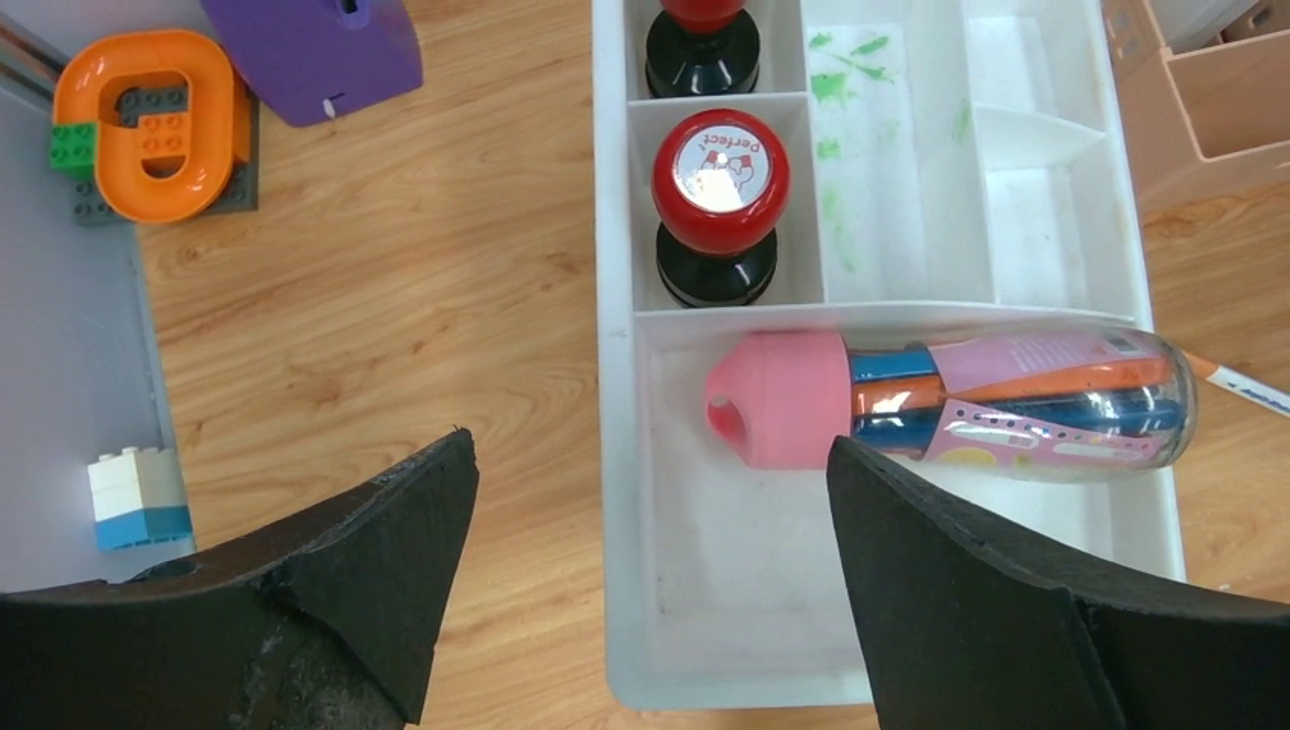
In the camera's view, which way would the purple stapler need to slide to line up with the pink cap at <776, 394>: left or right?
Right.
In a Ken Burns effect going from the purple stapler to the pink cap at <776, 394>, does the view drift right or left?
Right.
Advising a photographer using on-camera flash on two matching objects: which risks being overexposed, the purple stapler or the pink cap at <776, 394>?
The pink cap.
